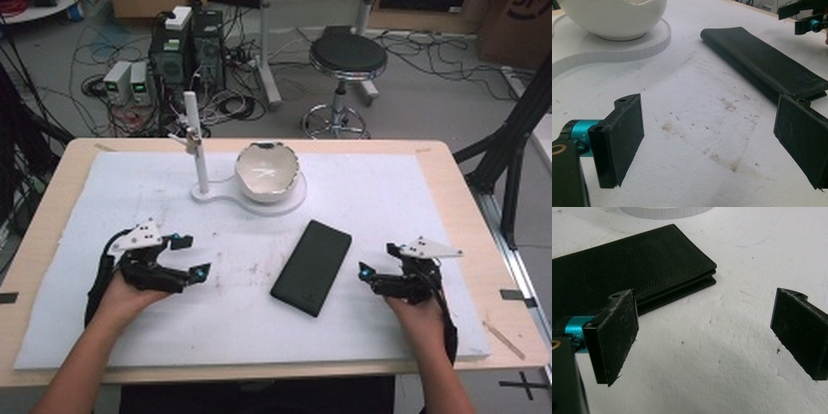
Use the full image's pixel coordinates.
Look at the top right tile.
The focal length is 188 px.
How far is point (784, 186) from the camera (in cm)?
14.8
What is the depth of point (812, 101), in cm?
24.0
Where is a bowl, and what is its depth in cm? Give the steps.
Pixel: (617, 16)
Opposite edges: (572, 20), (659, 20)
Apparent size = 659 − 572 = 87 px
Physical size ≈ 10.5 cm
Distance from the camera = focal length × physical size / apparent size = 188 × 10.5 / 87 = 22.7 cm
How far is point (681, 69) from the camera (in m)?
0.249
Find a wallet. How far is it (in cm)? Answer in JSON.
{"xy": [763, 65], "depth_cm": 24.8}
